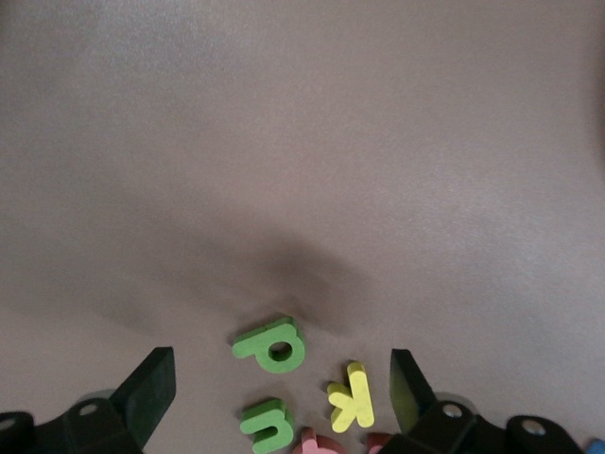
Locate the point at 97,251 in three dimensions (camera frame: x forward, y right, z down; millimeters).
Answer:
(169, -96, 9)

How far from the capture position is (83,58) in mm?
150

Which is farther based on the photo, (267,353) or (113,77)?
(267,353)

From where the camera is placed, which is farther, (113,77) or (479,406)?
(479,406)

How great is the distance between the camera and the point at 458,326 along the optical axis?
18.3 centimetres

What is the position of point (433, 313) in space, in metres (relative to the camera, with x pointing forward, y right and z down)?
(0.181, 0.063, 0.041)

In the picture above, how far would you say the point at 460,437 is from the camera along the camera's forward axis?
0.093 metres

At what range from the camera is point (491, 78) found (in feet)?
0.511

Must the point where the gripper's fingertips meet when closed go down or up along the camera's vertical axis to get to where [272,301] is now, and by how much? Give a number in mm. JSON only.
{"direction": "up", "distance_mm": 28}

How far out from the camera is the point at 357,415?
18.4 centimetres

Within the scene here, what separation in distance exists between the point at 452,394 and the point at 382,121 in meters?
0.145

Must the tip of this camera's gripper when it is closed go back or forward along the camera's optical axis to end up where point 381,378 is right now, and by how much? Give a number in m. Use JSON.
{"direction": "forward", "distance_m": 0.025}

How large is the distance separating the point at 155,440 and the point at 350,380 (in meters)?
0.110

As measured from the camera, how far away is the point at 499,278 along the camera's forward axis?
178 millimetres

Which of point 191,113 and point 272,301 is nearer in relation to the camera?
point 191,113

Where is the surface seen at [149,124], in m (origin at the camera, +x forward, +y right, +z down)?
(0.156, -0.067, -0.046)

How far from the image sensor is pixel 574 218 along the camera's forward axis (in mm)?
171

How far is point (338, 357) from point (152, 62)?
16.0 cm

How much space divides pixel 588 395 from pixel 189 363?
8.32 inches

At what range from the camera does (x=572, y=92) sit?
0.519 feet

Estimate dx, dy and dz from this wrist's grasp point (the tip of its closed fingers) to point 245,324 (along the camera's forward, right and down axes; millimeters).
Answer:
(16, -19, -16)

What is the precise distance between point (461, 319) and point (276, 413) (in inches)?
4.12

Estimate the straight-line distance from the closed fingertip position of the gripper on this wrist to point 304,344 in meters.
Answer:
0.019

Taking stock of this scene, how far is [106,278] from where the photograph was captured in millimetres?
172

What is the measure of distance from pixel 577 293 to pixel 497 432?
0.116m
